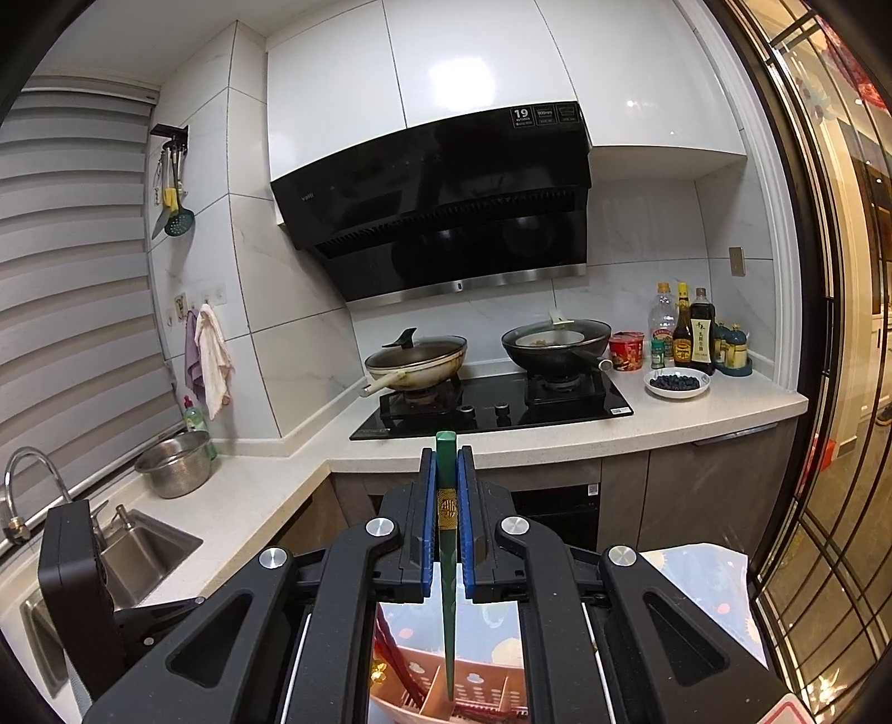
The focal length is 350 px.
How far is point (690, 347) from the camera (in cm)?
90.1
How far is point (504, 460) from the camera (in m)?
0.741
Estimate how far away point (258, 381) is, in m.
0.834
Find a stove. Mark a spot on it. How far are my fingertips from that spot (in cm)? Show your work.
Where the fingertips would meet: at (451, 470), depth ~ 12.9 cm
Stove: at (478, 411), depth ~ 97.2 cm
Forward = object depth - fingertip depth = 97.2 - 12.9 = 84.3 cm
Right of the fingertips ~ 8.5 cm
Down from the fingertips ~ 6.6 cm
Straight-line distance = sqrt(forward**2 + right**2 + down**2) = sqrt(84.3**2 + 8.5**2 + 6.6**2) = 85.0 cm
